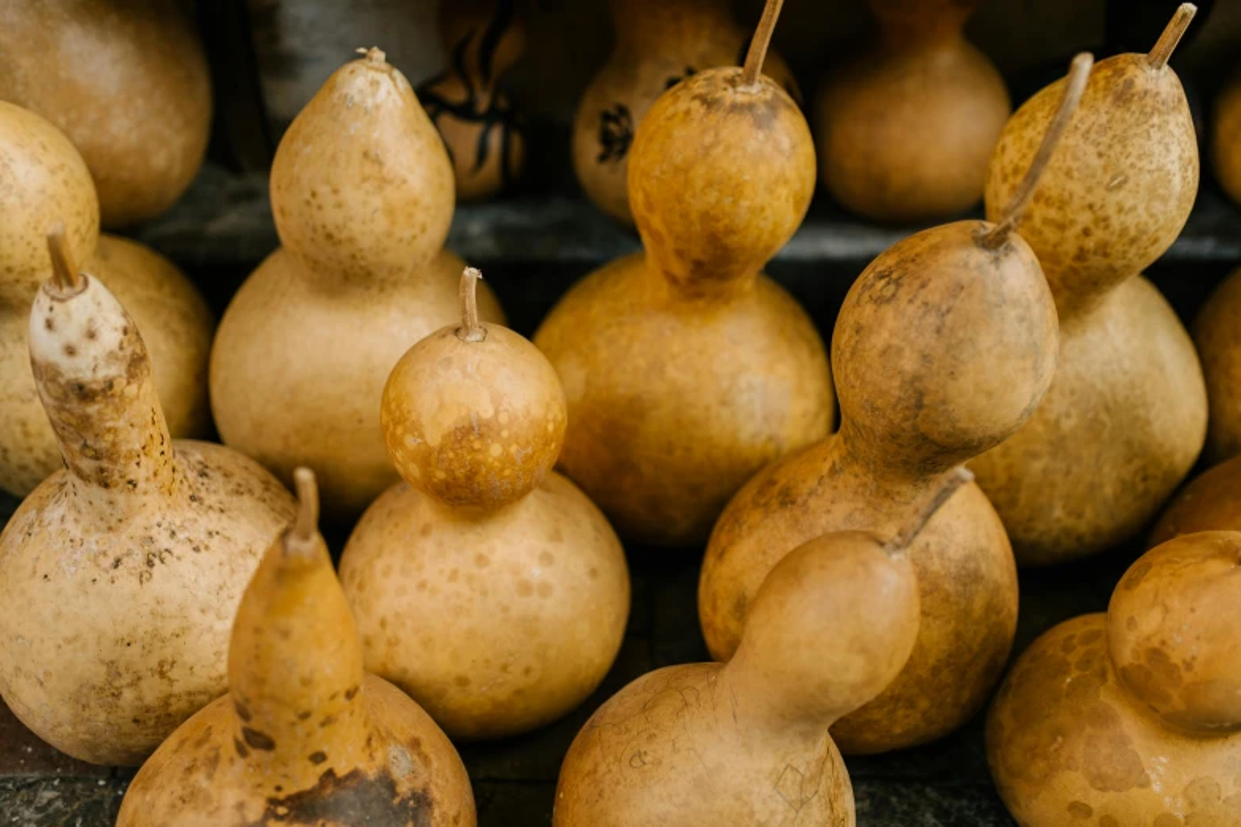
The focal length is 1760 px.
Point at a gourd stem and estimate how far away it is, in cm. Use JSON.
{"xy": [1042, 154], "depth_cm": 62.1}
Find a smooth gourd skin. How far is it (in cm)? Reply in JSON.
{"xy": [1103, 316], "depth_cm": 84.1}
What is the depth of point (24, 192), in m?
0.782
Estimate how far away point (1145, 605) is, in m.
0.708
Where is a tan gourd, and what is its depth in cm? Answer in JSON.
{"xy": [899, 439], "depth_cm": 70.9}
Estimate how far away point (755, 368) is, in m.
0.857
